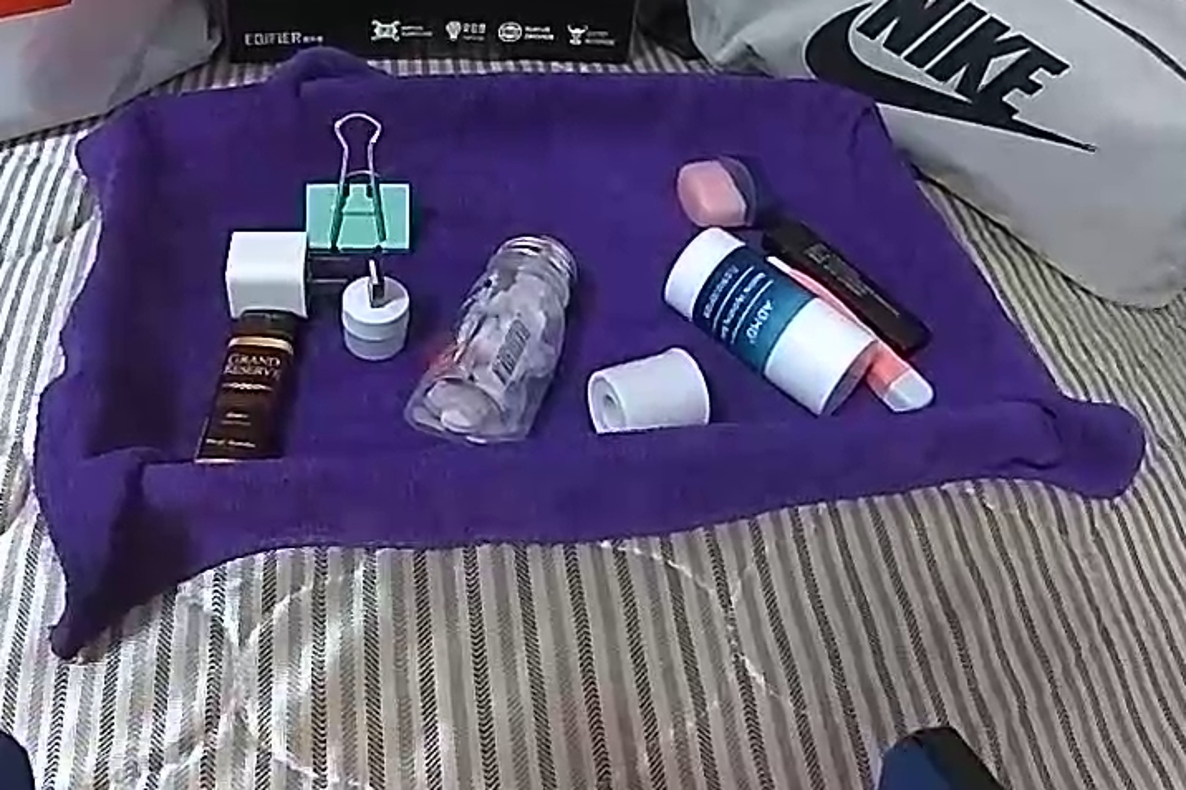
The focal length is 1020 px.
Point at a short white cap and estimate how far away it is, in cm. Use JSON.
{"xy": [651, 391], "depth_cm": 32.6}
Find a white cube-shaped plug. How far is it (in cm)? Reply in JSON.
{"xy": [265, 274], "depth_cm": 35.6}
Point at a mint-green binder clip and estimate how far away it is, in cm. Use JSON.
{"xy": [360, 211], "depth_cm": 39.4}
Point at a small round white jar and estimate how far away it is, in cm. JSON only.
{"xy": [378, 315], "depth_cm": 34.7}
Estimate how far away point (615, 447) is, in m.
0.30
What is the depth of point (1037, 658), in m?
0.30
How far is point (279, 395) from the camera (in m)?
0.34
